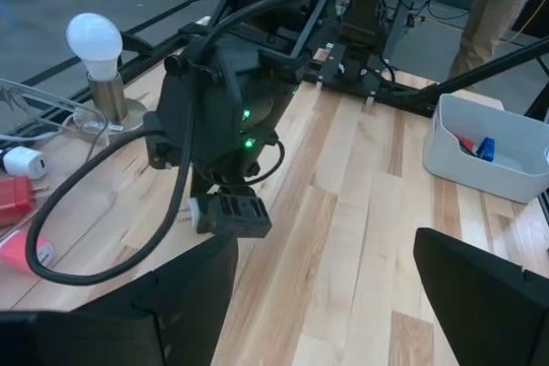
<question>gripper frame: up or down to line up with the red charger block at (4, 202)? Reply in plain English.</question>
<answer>For pointing at the red charger block at (4, 202), the required vertical shift in the gripper's own frame is down.</answer>
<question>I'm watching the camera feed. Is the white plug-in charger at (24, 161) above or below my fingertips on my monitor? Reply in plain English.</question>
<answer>The white plug-in charger at (24, 161) appears above the fingertips in the photo.</answer>
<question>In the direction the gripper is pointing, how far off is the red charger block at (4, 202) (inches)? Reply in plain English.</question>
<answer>The gripper's remaining advance to be level with the red charger block at (4, 202) is 8.3 in.</answer>
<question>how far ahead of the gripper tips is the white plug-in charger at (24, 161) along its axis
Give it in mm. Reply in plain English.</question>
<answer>The remaining forward travel before the fingers are even with the white plug-in charger at (24, 161) is 263 mm.</answer>
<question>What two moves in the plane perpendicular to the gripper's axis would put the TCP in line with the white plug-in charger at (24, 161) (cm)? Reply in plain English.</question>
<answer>Aligning the claw with the white plug-in charger at (24, 161) in the gripper frame takes 32.8 cm to the left and 4.5 cm down.</answer>
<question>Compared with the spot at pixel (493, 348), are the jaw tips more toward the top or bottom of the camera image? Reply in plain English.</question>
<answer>The jaw tips are nearer the top of the camera image than the spot at pixel (493, 348).</answer>
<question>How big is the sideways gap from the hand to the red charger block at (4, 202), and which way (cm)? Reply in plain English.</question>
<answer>The side offset from the fingertips to the red charger block at (4, 202) works out to 31.6 cm to the left.</answer>
